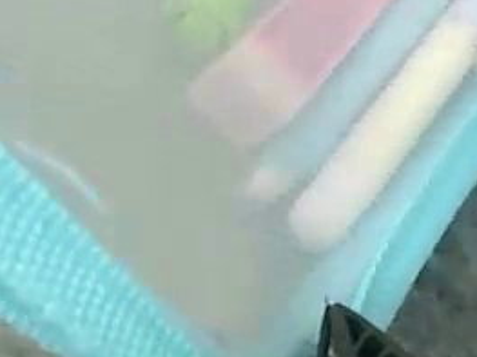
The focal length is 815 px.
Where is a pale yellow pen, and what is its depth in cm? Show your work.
Location: (399, 118)
Edge pixels: (420, 45), (462, 79)
Apparent size = √((462 − 420)² + (79 − 45)²) = 54 px
Physical size ≈ 1.3 cm
Distance from the camera = focal length × physical size ÷ apparent size = 815 × 1.3 ÷ 54 = 19.6 cm
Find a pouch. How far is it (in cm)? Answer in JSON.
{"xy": [8, 30], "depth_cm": 17.7}
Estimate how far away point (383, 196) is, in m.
0.184
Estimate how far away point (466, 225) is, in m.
0.209
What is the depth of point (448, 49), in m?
0.194
